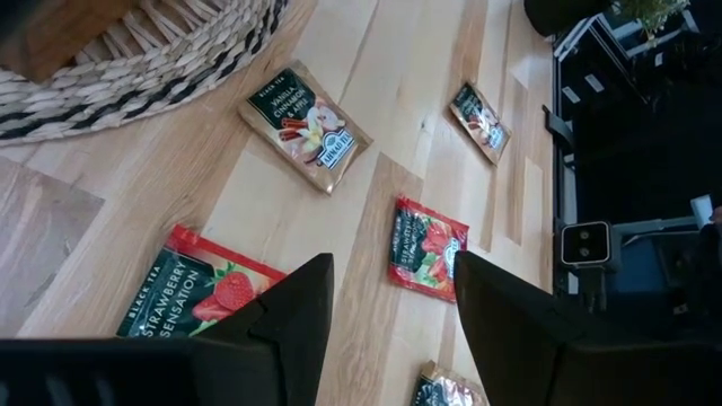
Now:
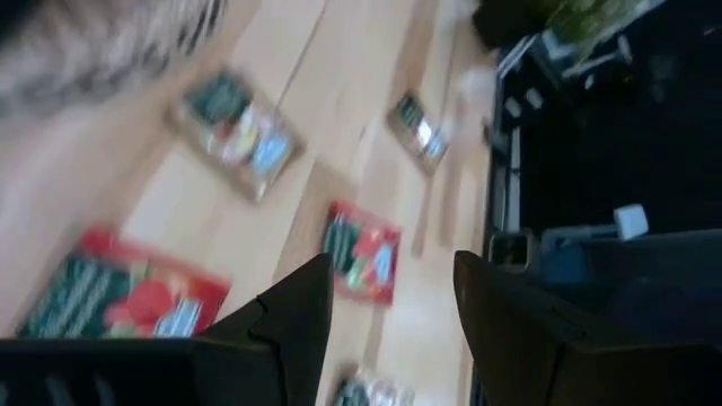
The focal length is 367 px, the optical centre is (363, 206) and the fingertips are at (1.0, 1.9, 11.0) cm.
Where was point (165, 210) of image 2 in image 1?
[241, 207]
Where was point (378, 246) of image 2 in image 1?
[447, 240]
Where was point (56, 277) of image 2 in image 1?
[149, 274]
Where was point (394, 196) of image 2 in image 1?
[458, 190]
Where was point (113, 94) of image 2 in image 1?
[191, 96]
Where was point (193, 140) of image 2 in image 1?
[264, 136]
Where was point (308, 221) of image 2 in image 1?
[376, 217]
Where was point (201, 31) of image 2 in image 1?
[266, 26]
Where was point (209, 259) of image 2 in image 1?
[283, 257]
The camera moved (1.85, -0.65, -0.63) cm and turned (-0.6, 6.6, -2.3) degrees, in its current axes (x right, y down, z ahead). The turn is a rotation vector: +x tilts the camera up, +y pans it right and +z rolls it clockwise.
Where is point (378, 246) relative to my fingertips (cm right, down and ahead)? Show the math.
In image 1: (447, 240)
Lens distortion: small
Corrected for the turn = (447, 240) rotated by (0.6, -6.6, 2.3) degrees = (402, 238)
Disparity in x = 402 - 378 = 24 px
Pixels from centre = 402 - 363 = 39 px
Depth = (focal length × move right - pixels from centre × move ahead) / disparity = (367 × 1.85 - 39 × (-0.63)) / 24 = (678.95 - (-24.57)) / 24 = 703.52 / 24 = 29.3 cm
Right of the camera = (x - centre x) × depth / focal length = (378 - 363) × 29.3 / 367 = 1.2 cm
Down from the camera = (y - centre y) × depth / focal length = (246 - 206) × 29.3 / 367 = 3.2 cm
Offset = (right, down, depth) - fingertips = (1.2, 3.2, 29.3) - (1.0, 1.9, 11.0) = (0.2, 1.3, 18.3) cm
Between the fingers? no
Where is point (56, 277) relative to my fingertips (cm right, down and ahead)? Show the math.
In image 1: (149, 274)
Lens distortion: small
Corrected for the turn = (149, 274) rotated by (0.6, -6.6, 2.3) degrees = (86, 265)
Disparity in x = 86 - 56 = 30 px
Pixels from centre = 86 - 363 = -277 px
Depth = (focal length × move right - pixels from centre × move ahead) / disparity = (367 × 1.85 - (-277) × (-0.63)) / 30 = (678.95 - 174.51) / 30 = 504.44 / 30 = 16.8 cm
Right of the camera ≈ -14.2 cm
Down from the camera ≈ 3.3 cm
Offset = (right, down, depth) - fingertips = (-14.2, 3.3, 16.8) - (1.0, 1.9, 11.0) = (-15.2, 1.4, 5.8) cm
Between the fingers? no
